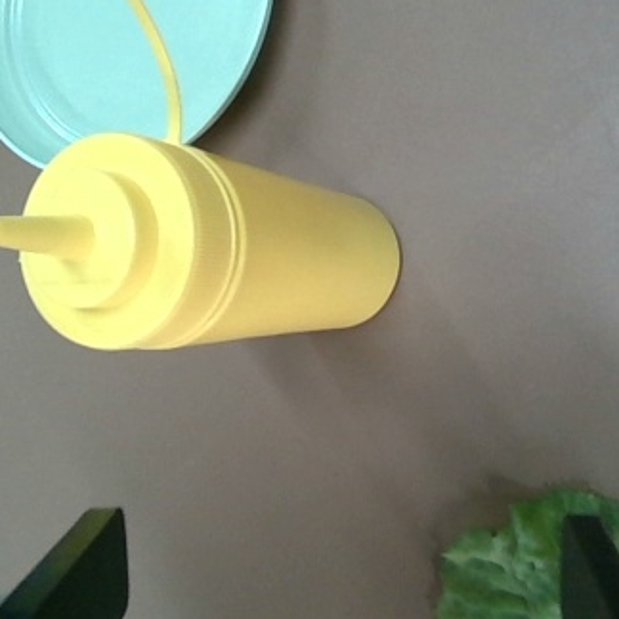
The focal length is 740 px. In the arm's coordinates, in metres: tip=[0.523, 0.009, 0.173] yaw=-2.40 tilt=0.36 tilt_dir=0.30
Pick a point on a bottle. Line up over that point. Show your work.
Bottle: pixel (214, 266)
Going straight down, the gripper lands at: (501, 408)
Error right in the picture: about -0.050 m
Error up in the picture: about 0.061 m
Picture right, in the arm's axes = (cos(yaw), sin(yaw)) = (cos(-2.40), sin(-2.40)) = (-0.737, -0.675)
Picture up, in the arm's axes = (-sin(yaw), cos(yaw)) = (0.675, -0.737)
Move = error right * picture right + error up * picture up = -0.050 * (-0.737, -0.675) + 0.061 * (0.675, -0.737) = (0.078, -0.011) m
Target = tip + move = (0.523, 0.009) + (0.078, -0.011) = (0.601, -0.002) m
Length of the move = sqrt(0.078^2 + (-0.011)^2) = 0.079 m
Already lined up (within 0.02 m)? 0.079 >= 0.02, so no
